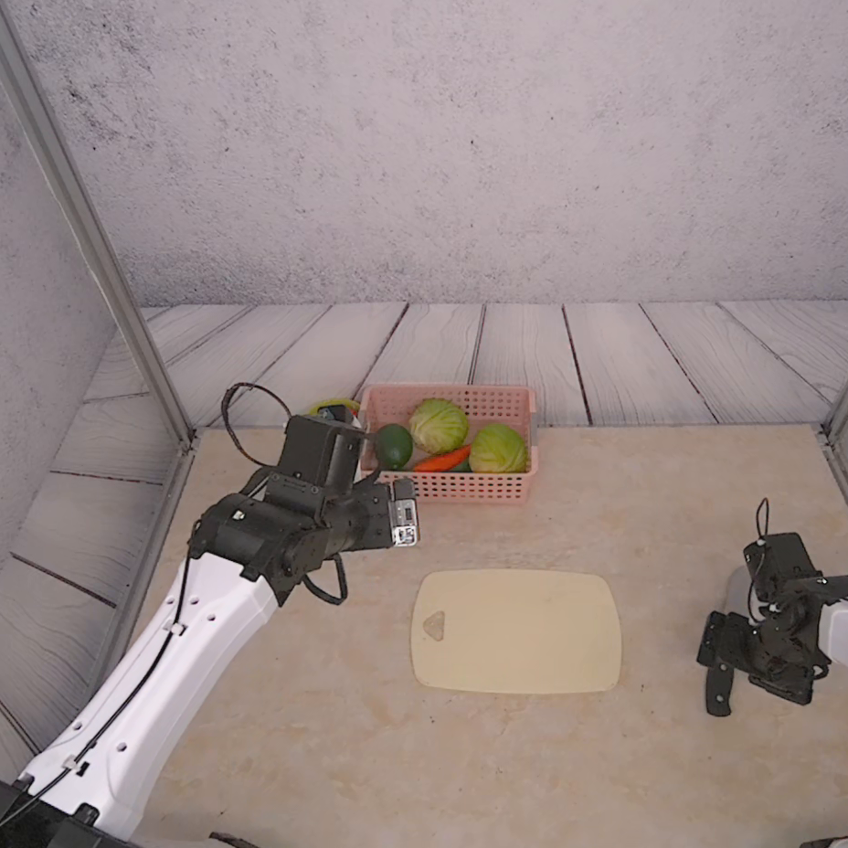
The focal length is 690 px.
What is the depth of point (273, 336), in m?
1.122
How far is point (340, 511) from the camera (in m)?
0.628
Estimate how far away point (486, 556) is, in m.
1.067
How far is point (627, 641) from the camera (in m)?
0.965
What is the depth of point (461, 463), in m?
1.147
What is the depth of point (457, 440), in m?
1.155
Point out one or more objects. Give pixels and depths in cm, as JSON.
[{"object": "orange carrot", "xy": [445, 461], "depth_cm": 117.5}, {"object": "dark green avocado", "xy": [390, 443], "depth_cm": 116.8}]
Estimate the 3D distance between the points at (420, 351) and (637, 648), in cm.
57.9
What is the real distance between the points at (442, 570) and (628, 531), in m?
0.301
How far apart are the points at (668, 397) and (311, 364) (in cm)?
62.2
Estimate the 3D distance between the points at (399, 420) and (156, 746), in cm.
82.8
